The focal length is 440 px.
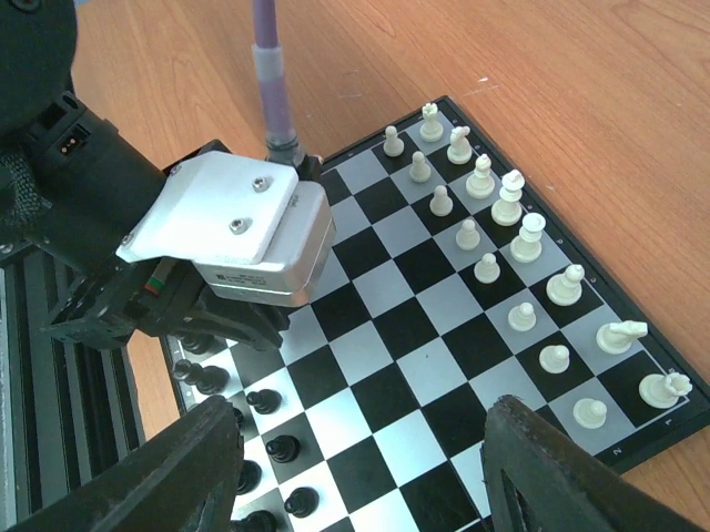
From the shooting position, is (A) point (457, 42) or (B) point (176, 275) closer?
(B) point (176, 275)

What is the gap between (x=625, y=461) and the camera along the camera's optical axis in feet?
0.74

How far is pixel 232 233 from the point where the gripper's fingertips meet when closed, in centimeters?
7.7

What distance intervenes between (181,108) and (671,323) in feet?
1.48

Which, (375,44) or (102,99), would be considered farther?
(102,99)

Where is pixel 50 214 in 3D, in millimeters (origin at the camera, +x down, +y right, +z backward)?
(-19, -112, -158)

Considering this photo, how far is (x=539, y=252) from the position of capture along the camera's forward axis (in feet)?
0.90

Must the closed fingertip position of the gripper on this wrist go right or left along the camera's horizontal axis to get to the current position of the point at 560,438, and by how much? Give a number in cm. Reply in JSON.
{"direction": "right", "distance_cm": 3.2}

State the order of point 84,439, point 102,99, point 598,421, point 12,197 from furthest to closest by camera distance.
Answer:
point 102,99, point 84,439, point 598,421, point 12,197

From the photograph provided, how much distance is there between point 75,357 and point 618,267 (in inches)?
15.92

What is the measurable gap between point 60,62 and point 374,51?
36.4cm

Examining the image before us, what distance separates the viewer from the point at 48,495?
29.6 cm

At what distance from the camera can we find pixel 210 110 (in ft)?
1.40

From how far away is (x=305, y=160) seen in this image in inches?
6.39

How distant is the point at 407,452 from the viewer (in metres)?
0.25

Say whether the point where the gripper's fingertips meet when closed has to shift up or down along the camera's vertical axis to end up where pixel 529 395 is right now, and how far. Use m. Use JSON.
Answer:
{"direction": "down", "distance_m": 0.040}

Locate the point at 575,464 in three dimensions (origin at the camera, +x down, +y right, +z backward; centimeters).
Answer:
(2.8, 3.1, -6.1)

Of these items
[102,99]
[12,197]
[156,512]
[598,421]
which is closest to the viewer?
[156,512]

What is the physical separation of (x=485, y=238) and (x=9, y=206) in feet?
0.83

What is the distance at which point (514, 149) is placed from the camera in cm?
33.7

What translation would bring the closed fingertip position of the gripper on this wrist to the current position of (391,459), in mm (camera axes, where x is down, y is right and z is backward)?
(77, 19, -152)

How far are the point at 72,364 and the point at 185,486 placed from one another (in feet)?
1.11

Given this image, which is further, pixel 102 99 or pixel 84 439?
pixel 102 99

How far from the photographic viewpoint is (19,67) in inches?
3.67

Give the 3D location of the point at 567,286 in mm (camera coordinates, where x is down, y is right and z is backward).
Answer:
(12, 122, -249)

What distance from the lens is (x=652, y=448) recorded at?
225 mm

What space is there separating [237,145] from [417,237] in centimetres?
20.0
